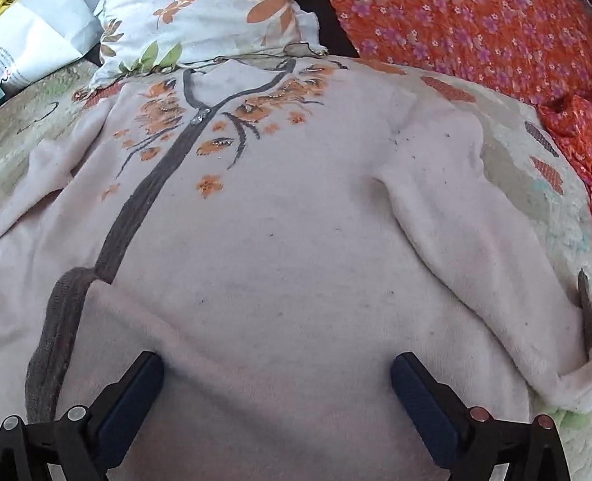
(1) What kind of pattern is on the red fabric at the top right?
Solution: A small floral print
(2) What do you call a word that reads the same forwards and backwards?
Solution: A word that reads the same in both directions is called a palindrome.
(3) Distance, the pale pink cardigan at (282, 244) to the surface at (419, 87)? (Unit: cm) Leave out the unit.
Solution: 32.4
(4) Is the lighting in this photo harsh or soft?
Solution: Soft and fairly even
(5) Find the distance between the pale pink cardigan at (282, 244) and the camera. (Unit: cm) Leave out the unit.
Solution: 13.5
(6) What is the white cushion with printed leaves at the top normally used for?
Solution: Resting your head on
